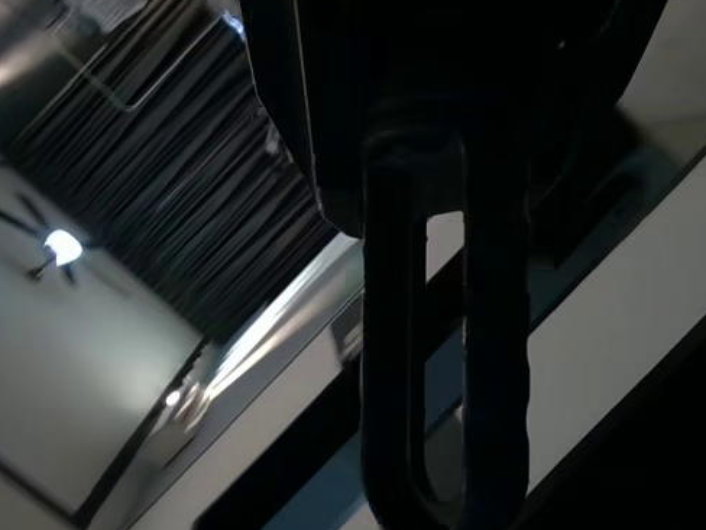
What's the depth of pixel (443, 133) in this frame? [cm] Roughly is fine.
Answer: 6
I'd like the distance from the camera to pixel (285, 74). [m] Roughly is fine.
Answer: 0.07
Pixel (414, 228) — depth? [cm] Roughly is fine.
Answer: 7
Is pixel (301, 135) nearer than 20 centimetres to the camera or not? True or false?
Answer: True.
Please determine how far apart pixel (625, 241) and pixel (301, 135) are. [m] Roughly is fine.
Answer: 1.06
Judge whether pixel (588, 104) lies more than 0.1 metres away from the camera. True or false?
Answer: False.
